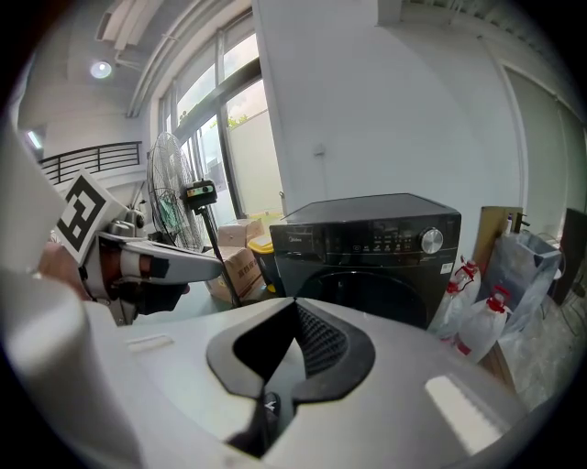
Operator: Along the viewing direction, how far away is the point at column 244, row 230 in meters? Just the number.
Robot: 1.417
Operator: Report the depth value at the point at column 341, row 136. (in meters) Just the number.
Robot: 0.882
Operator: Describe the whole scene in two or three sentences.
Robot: A wide-angle wrist view shows a bright room with white walls and tall windows, with a black front-loading washing machine in the middle. To the left are a large fan, cardboard boxes and another gripper-like device with a black and white square marker. To the right, white bags with red tops sit on the floor near a grey bin-like container.
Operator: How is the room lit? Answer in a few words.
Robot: Brightly, with daylight through tall windows
Operator: Compare the depth of the washing machine at column 367, row 243 and the point at column 233, row 274; which is closer to the camera?
Robot: washing machine at column 367, row 243
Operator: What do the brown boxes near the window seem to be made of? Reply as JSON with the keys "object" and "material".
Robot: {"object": "brown boxes", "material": "cardboard"}
